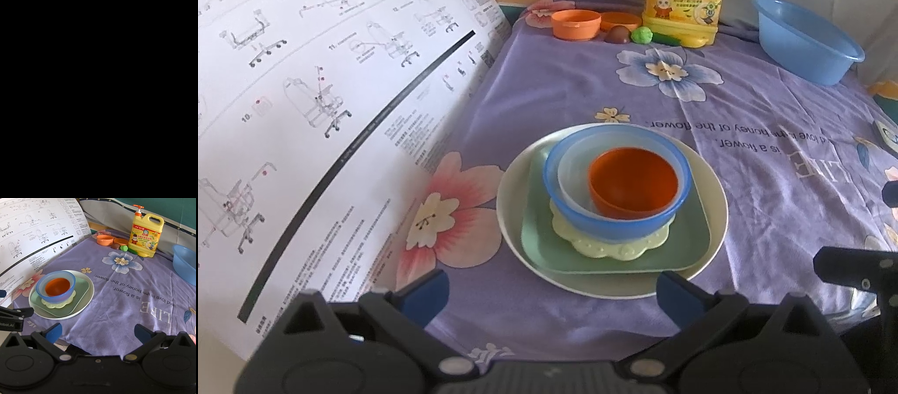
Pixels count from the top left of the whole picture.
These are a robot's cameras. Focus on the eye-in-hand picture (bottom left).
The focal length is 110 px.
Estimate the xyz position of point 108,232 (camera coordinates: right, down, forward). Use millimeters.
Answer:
(68, -404, 629)

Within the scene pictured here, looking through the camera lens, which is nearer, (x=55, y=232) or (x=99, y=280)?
(x=99, y=280)

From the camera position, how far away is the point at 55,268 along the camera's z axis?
0.397 m

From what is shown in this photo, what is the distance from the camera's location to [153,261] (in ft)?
1.594

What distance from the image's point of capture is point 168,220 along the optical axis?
428 millimetres

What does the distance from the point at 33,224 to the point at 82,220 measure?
14.14 inches

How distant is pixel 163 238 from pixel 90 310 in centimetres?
59.3

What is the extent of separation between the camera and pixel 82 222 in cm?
63.9

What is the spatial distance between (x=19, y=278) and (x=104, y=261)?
349 millimetres

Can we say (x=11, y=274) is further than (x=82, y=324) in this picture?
Yes

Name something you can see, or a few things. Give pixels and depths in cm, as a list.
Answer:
- large instruction sheet (18, 235): 34.0 cm
- green square plate (81, 291): 29.7 cm
- pale yellow flower-edged dish (57, 305): 26.1 cm
- orange bowl (57, 286): 27.5 cm
- yellow detergent bottle (145, 235): 44.3 cm
- white round plate (89, 294): 28.6 cm

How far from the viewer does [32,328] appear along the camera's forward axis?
0.233 metres

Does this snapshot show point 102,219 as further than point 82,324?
Yes

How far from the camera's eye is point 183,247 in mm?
454

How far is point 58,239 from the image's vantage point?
49.6 centimetres

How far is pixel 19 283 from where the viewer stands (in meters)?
0.358

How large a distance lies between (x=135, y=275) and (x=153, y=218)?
1.211ft

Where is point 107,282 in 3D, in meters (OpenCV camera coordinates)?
(0.031, -0.044, 0.352)
